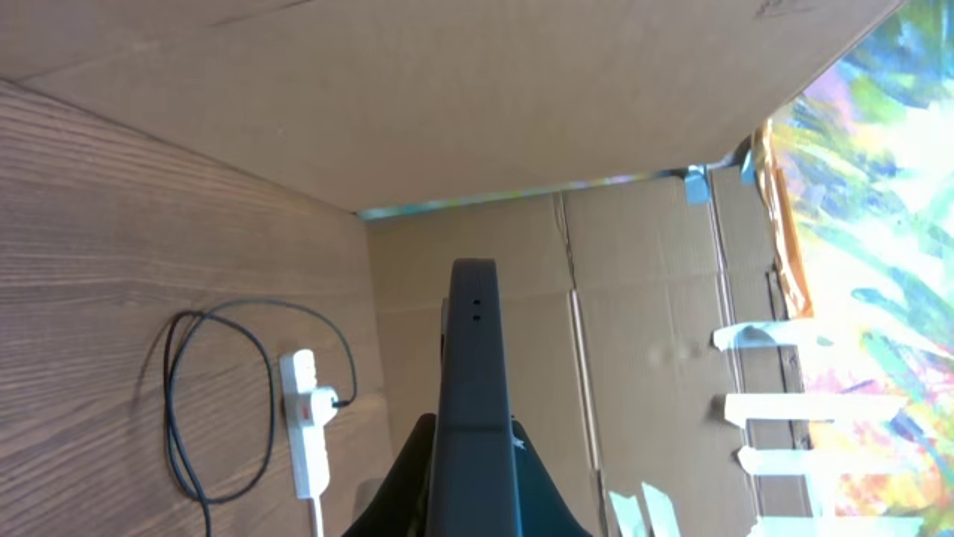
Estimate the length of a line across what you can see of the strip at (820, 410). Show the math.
Physical span ≈ 32.0 cm
Edge pixels: (725, 410), (898, 410)
Apparent span = 898 - 725 = 173 px
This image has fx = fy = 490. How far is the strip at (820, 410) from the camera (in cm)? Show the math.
Distance from the camera = focal length · physical span / apparent span = 490 · 32.0 / 173 = 90.6 cm
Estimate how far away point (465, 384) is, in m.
0.086
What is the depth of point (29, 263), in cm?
36.8
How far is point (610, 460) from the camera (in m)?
0.987
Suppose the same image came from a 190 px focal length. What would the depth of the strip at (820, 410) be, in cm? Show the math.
Distance from the camera = focal length · physical span / apparent span = 190 · 32.0 / 173 = 35.1 cm
